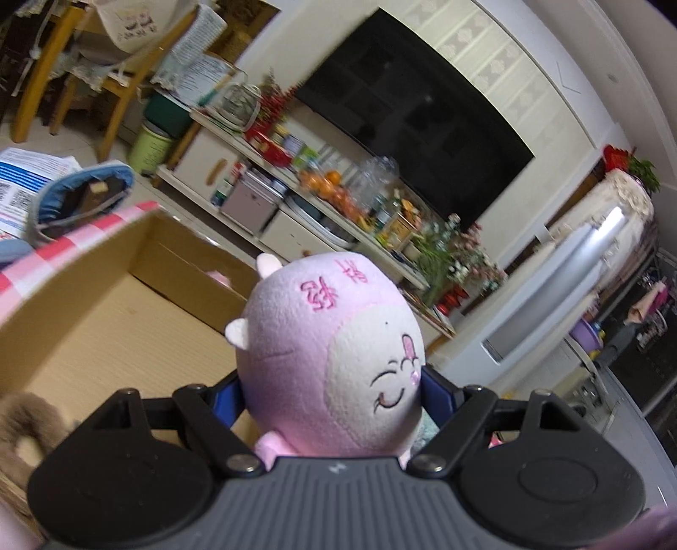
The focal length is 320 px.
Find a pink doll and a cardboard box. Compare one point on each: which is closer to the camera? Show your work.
Pink doll: pixel (334, 360), depth: about 9.8 cm
Cardboard box: pixel (106, 334), depth: about 23.1 cm
Depths: 9.8 < 23.1
Answer: pink doll
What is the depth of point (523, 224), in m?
1.60
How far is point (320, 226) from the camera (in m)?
1.36
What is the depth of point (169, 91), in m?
1.10
